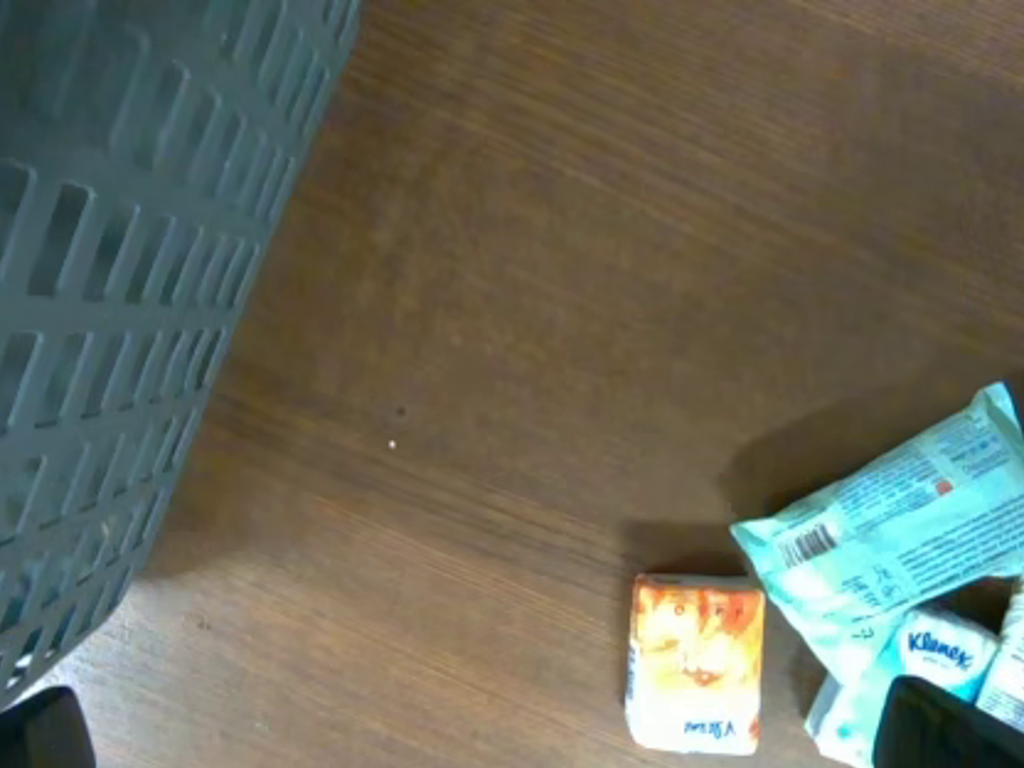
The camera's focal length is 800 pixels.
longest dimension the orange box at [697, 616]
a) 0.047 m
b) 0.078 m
b
